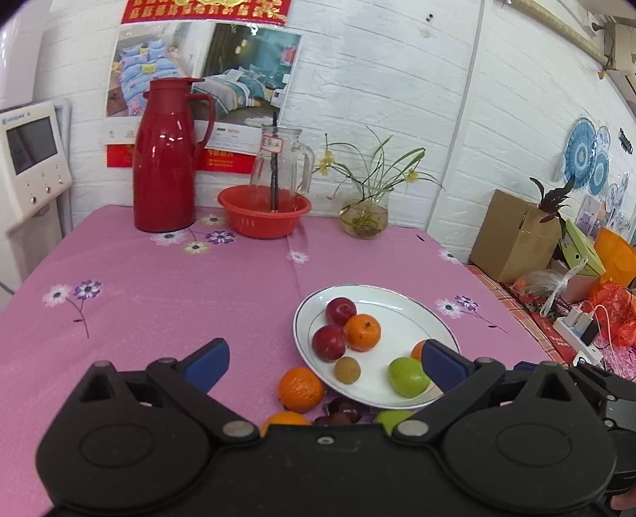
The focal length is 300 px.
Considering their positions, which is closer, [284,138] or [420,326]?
[420,326]

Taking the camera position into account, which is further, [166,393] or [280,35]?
[280,35]

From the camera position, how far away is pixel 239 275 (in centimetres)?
42.8

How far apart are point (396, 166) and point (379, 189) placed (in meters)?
0.15

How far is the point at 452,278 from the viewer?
558 millimetres

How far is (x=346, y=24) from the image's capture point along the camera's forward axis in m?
0.47

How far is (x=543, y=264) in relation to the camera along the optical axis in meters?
0.79

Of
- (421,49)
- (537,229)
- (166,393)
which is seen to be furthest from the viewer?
(537,229)

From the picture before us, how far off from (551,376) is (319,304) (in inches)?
12.27

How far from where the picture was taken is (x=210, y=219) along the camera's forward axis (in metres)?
0.58

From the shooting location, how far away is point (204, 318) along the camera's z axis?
334mm

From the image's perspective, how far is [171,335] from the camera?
297mm

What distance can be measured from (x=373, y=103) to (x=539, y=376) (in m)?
0.66

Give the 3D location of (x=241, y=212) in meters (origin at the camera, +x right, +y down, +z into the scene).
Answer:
(-0.145, -0.101, 0.482)

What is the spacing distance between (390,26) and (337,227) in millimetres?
503

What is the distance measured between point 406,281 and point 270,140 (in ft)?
1.13

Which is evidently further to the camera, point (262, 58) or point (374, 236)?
point (374, 236)

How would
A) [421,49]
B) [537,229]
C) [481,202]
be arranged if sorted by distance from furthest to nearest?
[481,202] > [537,229] > [421,49]

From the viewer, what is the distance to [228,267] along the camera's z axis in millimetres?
439

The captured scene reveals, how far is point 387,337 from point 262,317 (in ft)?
0.52

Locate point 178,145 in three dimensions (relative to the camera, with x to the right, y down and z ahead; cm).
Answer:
(-26.7, -22.8, 45.1)

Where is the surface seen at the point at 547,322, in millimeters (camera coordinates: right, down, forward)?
(615, 140, 644)

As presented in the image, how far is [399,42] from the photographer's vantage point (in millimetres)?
507
